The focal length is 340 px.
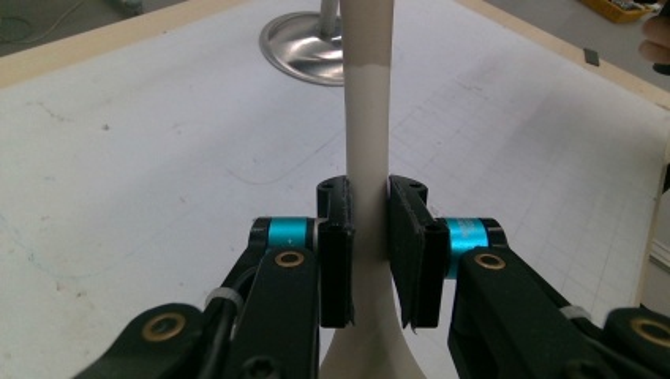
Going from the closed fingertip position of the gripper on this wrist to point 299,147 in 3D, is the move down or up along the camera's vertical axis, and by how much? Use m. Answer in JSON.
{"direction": "up", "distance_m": 0.045}

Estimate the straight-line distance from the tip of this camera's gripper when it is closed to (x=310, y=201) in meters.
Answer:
0.17

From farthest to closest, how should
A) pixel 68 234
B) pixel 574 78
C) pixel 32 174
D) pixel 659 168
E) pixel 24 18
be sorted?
pixel 24 18
pixel 574 78
pixel 659 168
pixel 32 174
pixel 68 234

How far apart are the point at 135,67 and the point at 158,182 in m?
0.15

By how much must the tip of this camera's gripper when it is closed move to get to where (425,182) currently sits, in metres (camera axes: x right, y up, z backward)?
(0.071, 0.014, -0.193)

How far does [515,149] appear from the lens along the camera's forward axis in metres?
0.35

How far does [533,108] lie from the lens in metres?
0.41

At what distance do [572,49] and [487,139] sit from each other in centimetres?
34.9

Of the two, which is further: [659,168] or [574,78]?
[574,78]

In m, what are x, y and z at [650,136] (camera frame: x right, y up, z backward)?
(0.380, 0.064, -0.411)

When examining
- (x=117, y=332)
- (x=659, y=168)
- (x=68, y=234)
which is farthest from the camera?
(x=659, y=168)

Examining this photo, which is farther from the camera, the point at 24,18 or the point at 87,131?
the point at 24,18

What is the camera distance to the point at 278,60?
1.217 feet

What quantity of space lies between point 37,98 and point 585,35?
2702mm

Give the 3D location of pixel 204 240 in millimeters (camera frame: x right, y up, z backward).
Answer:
(-93, -36, -243)

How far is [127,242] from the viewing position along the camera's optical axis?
0.23 meters

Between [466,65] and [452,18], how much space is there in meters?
0.12

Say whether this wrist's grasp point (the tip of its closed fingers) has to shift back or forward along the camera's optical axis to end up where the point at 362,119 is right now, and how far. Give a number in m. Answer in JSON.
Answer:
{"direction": "back", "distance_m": 0.018}

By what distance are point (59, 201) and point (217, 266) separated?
12.5 centimetres

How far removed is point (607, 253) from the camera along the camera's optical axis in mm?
295

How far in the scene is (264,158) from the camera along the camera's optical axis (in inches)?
11.60

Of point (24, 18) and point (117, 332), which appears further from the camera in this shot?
point (24, 18)

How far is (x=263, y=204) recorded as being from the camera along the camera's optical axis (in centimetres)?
26.8

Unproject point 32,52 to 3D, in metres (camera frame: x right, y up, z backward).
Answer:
(-0.295, 0.133, -0.333)

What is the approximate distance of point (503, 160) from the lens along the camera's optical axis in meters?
0.34

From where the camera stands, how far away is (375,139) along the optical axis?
96 mm

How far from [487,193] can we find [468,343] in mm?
267
